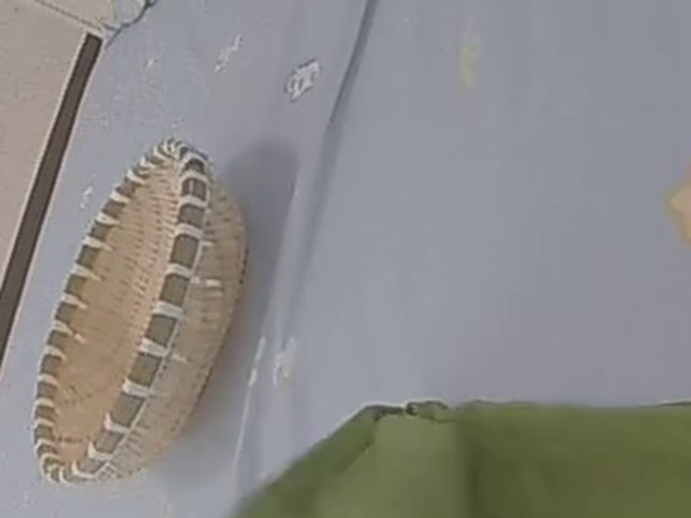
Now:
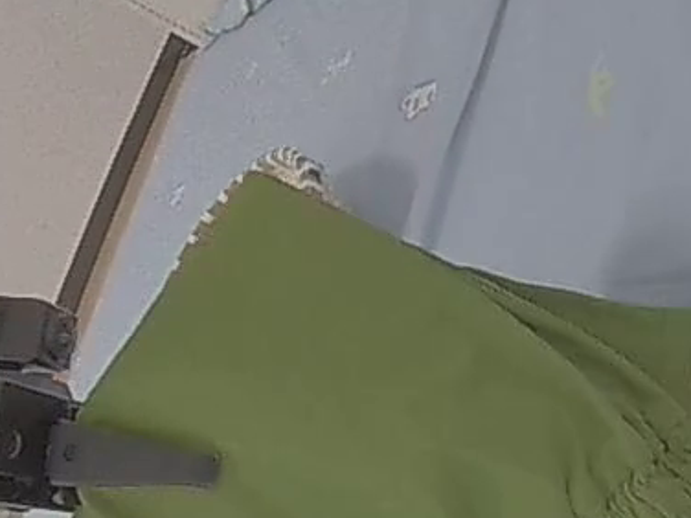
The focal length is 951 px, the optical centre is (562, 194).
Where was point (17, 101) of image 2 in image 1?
out of view
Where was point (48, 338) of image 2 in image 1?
moved
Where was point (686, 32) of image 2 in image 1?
out of view
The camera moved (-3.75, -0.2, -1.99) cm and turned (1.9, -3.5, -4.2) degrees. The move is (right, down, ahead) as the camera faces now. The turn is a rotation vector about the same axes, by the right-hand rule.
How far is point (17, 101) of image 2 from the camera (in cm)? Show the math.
In image 1: out of view, so can't triangulate
Estimated depth ~ 345.4 cm
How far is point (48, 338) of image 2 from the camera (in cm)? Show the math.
In image 1: it moved, so can't triangulate
Estimated depth ~ 39.8 cm
